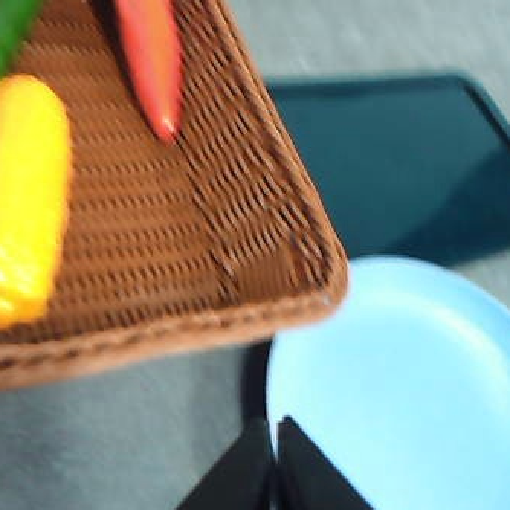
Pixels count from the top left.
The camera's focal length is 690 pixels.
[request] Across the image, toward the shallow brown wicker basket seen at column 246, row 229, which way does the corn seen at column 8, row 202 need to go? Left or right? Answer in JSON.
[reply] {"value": "right"}
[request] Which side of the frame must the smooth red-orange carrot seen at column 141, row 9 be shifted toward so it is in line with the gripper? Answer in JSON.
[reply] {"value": "right"}
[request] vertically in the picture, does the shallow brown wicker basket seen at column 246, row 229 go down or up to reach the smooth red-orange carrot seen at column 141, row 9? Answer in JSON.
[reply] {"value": "up"}
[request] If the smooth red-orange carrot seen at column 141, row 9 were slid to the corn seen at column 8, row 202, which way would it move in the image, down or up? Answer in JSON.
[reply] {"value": "down"}
